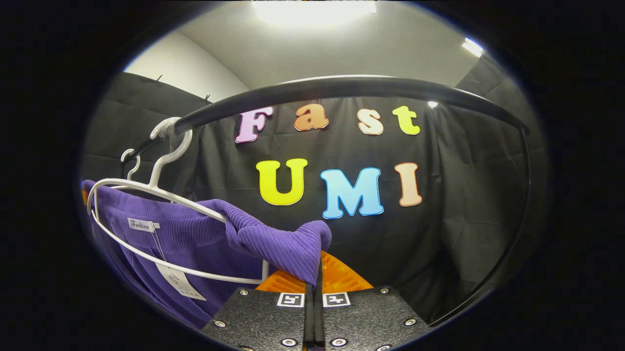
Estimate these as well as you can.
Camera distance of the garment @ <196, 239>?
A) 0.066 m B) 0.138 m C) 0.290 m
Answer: B
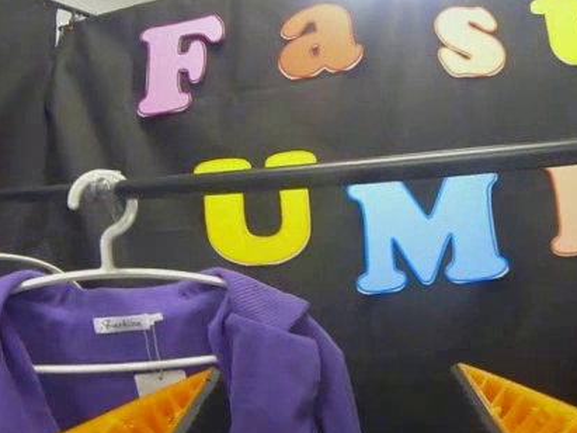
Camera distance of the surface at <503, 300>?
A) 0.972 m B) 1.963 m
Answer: A
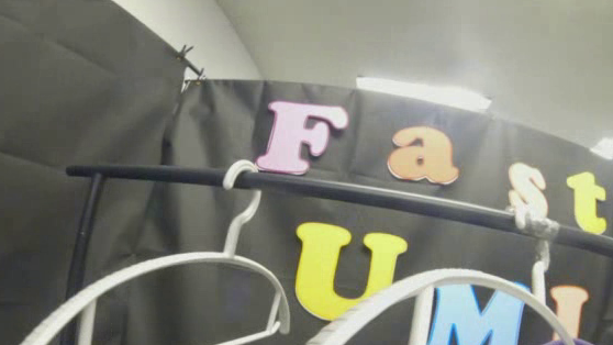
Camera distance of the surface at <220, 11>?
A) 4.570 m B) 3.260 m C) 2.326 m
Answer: C
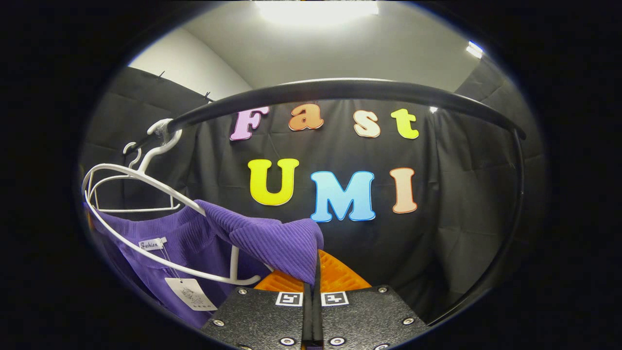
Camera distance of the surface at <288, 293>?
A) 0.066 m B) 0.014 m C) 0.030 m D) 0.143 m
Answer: A
